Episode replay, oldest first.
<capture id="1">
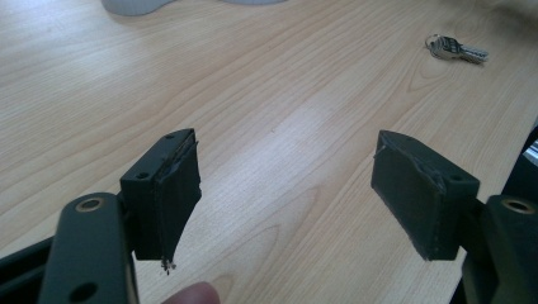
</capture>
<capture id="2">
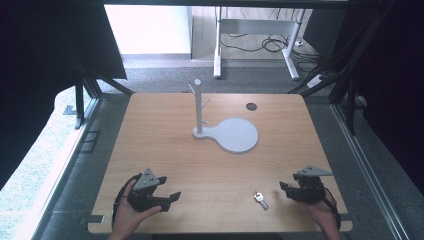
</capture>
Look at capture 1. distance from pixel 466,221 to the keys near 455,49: 27.8 centimetres
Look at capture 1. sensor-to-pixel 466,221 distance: 7.1 centimetres
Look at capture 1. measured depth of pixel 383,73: 26.0 centimetres
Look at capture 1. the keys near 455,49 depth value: 27.8 centimetres
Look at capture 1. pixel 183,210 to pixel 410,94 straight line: 23.3 centimetres
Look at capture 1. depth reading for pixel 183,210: 9.3 centimetres
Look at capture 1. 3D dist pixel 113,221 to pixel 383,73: 26.0 centimetres
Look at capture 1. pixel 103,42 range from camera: 24.0 centimetres
